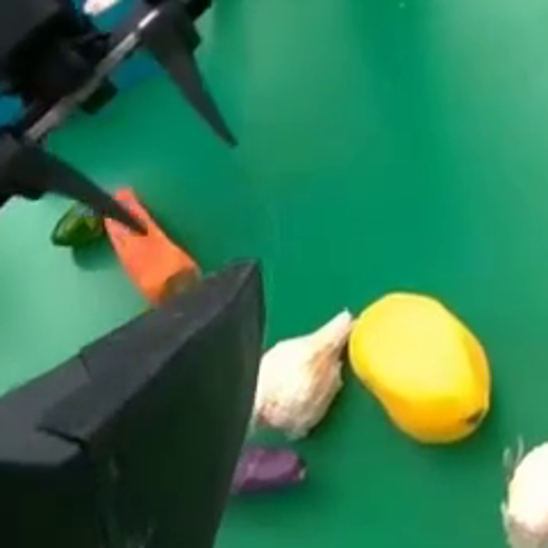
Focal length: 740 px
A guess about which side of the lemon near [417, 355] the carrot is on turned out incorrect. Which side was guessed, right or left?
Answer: Right
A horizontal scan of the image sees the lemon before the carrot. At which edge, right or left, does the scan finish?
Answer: Left
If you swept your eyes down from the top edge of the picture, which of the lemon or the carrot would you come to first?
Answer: The carrot
